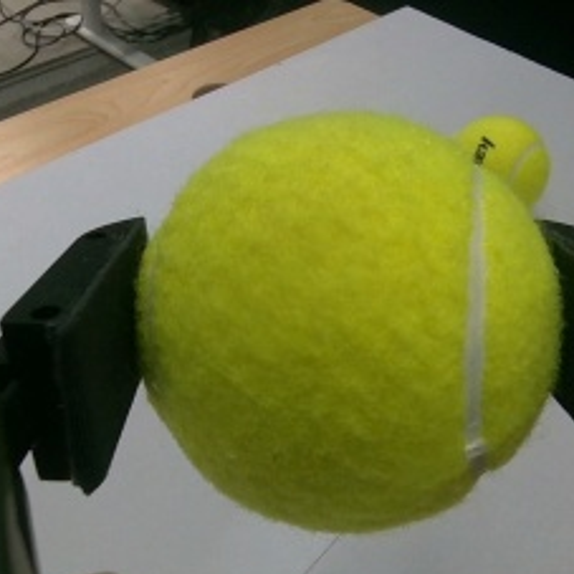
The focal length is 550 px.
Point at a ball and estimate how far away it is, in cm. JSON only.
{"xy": [347, 314], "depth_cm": 7.0}
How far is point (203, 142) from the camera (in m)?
0.40
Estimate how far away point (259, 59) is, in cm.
53.0
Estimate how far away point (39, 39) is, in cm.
186.4
